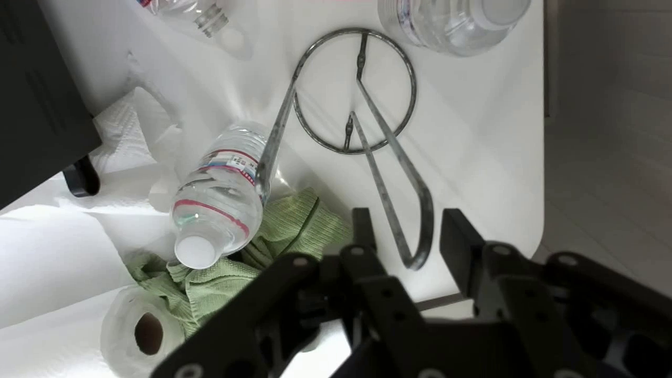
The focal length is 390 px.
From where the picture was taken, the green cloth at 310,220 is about 410 mm away.
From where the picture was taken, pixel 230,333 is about 89 mm away.
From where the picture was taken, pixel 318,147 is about 404 mm away.
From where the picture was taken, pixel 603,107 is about 904 mm away.
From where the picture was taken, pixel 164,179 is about 375 mm away.
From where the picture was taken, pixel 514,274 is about 111 mm away.
